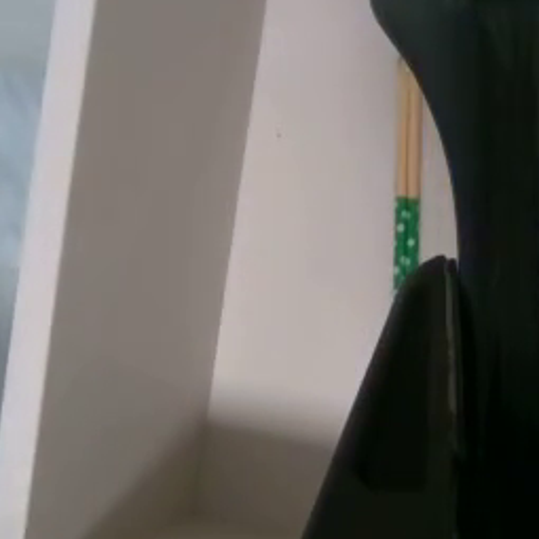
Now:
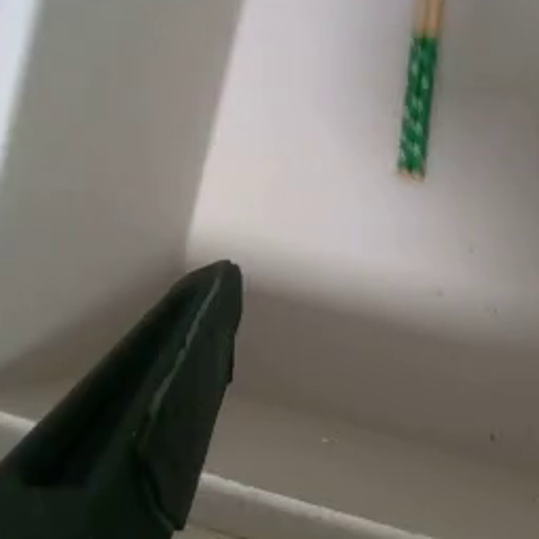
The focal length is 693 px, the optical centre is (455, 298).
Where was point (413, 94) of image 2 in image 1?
[401, 253]
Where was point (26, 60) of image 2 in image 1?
[56, 310]
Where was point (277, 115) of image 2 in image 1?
[281, 275]
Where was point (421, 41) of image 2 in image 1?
[404, 203]
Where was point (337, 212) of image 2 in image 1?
[342, 360]
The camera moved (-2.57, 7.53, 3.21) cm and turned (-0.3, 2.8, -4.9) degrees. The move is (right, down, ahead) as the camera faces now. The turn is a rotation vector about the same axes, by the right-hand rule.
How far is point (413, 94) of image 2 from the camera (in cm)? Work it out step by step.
Same point in image 1: (401, 253)
Lens distortion: small
With the camera's turn undone = (401, 253) rotated by (0.3, -2.8, 4.9) degrees = (371, 243)
Disparity in y = 243 - 94 = 149 px
Pixels from centre = 243 - 298 = -55 px
Depth = (focal length * move down - pixels from centre * move ahead) / disparity = (693 * 7.53 - (-55) * 3.21) / 149 = (5218.29 - (-176.55)) / 149 = 5394.84 / 149 = 36.2 cm
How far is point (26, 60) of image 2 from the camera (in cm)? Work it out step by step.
Same point in image 1: (56, 310)
Lens distortion: small
With the camera's turn undone = (56, 310) rotated by (0.3, -2.8, 4.9) degrees = (10, 270)
Disparity in y = 270 - 60 = 210 px
Pixels from centre = 270 - 298 = -28 px
Depth = (focal length * move down - pixels from centre * move ahead) / disparity = (693 * 7.53 - (-28) * 3.21) / 210 = (5218.29 - (-89.88)) / 210 = 5308.17 / 210 = 25.3 cm
